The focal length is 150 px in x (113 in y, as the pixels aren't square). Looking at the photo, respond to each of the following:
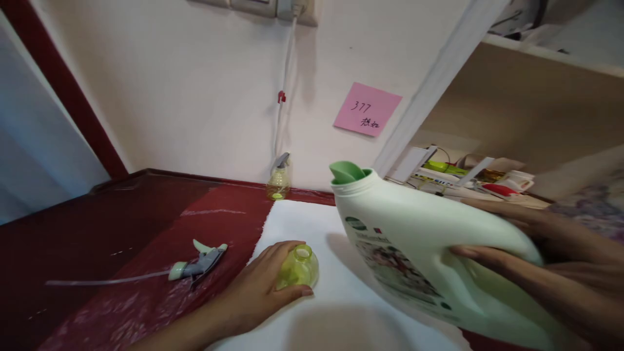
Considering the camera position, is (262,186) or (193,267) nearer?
(193,267)

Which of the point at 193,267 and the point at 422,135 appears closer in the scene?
the point at 193,267

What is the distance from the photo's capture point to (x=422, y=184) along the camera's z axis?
0.626 metres

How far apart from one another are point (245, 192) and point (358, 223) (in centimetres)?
42.9

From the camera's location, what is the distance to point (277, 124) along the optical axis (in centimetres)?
42.7

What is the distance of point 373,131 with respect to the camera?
1.462ft

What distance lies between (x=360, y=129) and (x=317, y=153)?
0.154 m

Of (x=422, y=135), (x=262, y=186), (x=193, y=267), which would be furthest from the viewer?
(x=422, y=135)

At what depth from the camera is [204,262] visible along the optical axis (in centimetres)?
28.1

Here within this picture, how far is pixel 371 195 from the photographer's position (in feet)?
0.535

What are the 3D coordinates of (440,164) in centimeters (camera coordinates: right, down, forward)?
(80.2, -8.3, 92.0)

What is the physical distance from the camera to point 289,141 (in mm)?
471

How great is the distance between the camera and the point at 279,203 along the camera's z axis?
18.83 inches

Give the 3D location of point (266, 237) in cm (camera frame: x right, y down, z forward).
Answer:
(-9.5, 19.0, 35.6)

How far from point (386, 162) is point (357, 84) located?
302 mm

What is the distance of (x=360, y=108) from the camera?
0.410 meters

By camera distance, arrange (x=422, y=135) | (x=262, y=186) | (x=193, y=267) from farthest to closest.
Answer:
1. (x=422, y=135)
2. (x=262, y=186)
3. (x=193, y=267)

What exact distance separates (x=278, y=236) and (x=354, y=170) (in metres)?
0.293

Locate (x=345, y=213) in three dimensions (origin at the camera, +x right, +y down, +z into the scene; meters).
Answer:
(0.047, 0.063, 0.189)

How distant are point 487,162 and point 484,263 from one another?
2.322 ft

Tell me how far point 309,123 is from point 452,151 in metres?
0.963

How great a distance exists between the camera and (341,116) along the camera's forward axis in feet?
1.383
